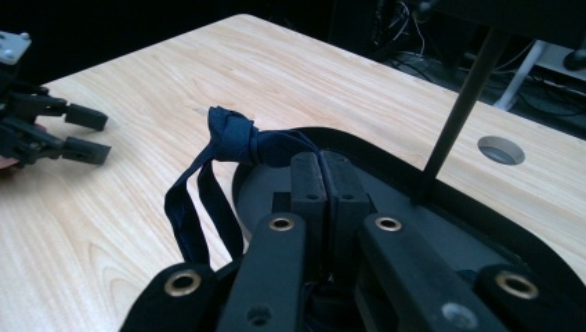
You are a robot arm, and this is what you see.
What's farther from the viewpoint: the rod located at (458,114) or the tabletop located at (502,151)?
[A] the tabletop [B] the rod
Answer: A
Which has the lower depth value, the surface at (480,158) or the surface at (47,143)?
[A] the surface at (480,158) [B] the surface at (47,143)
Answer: B
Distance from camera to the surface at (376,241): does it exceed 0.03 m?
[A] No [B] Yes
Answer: B
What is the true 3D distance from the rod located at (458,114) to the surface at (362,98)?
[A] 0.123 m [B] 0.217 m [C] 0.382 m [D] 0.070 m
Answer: B
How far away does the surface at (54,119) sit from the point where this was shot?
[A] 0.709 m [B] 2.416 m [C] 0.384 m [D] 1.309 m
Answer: C
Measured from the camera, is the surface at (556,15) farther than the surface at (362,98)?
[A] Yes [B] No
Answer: B
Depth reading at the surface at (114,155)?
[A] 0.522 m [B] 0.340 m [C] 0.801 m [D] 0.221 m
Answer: B
